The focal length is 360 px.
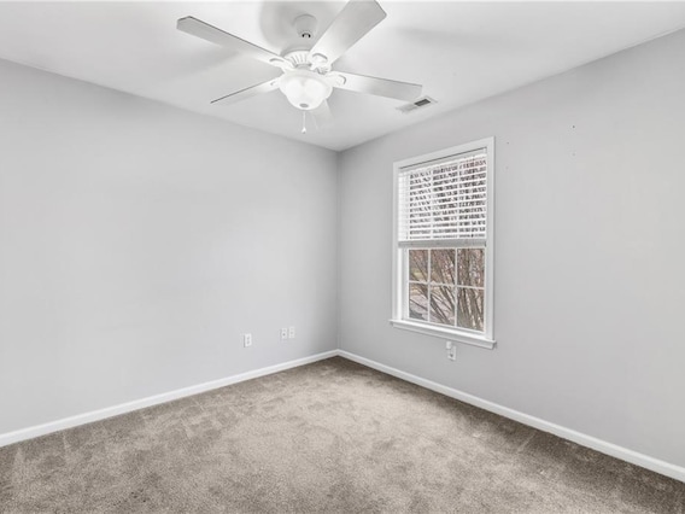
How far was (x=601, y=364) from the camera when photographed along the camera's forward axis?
2285 mm

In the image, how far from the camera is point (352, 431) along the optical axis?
2.50m

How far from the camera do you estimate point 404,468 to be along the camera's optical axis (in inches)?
81.7

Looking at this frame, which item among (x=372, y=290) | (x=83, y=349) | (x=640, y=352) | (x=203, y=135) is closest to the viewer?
(x=640, y=352)

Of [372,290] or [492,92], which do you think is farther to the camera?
[372,290]

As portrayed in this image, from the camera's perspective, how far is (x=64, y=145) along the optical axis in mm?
2445

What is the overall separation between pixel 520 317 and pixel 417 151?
5.64ft

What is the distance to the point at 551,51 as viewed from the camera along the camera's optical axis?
2.20 metres

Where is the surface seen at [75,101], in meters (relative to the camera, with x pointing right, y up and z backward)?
(-1.90, 1.10, -2.49)

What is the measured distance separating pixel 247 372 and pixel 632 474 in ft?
9.59

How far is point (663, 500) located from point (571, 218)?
160 cm

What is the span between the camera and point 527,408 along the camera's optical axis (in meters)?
2.62

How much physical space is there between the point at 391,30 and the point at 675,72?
63.0 inches

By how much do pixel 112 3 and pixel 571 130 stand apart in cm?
279

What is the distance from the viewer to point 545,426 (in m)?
2.51

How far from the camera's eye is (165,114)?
2.92 meters

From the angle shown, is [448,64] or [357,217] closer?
[448,64]

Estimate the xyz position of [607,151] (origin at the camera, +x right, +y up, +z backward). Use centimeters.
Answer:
(165, 66, -226)

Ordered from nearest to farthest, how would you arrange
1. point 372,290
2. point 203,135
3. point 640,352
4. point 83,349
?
point 640,352 < point 83,349 < point 203,135 < point 372,290

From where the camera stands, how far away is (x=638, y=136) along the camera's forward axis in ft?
7.03

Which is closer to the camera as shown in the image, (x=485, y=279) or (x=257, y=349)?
(x=485, y=279)

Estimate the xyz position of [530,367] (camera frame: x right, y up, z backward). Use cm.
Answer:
(136, -80, -261)

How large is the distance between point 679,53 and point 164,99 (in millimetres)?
3402
